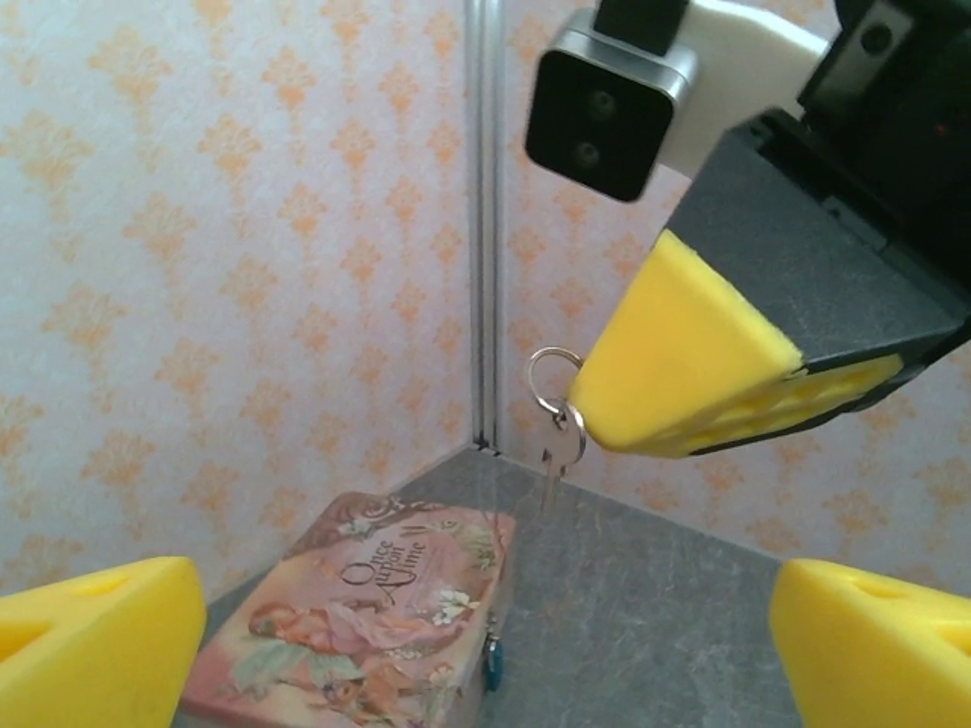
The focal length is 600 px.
In image terms, to be aligned with the gripper, the pink box at (366, 622) must travel to the right.
The pink box at (366, 622) reaches the padlock at (492, 662) after moving, by the camera's directions, 3.6 inches right, 1.5 inches down and 0.8 inches forward.
